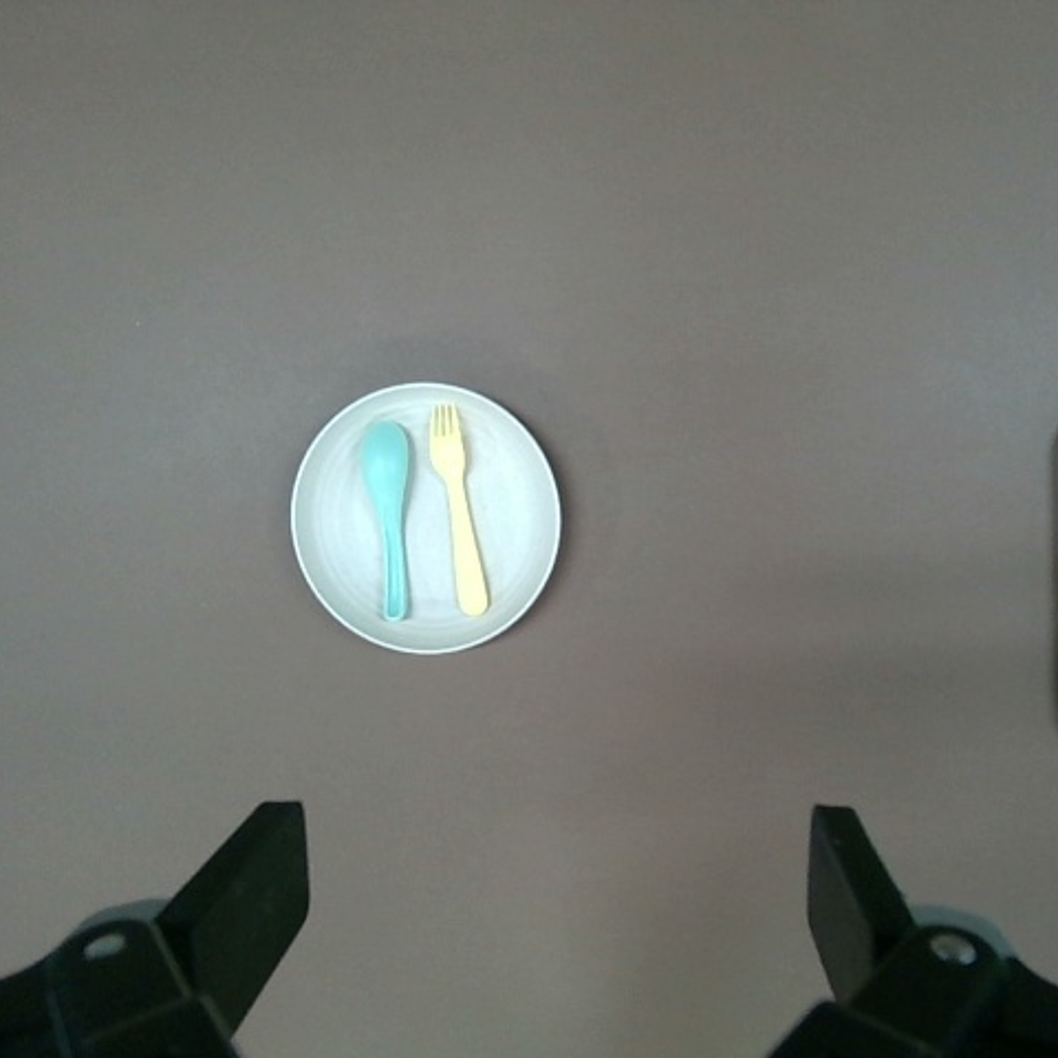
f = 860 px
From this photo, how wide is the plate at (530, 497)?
20.2 centimeters
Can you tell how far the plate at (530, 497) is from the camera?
64.1 centimeters
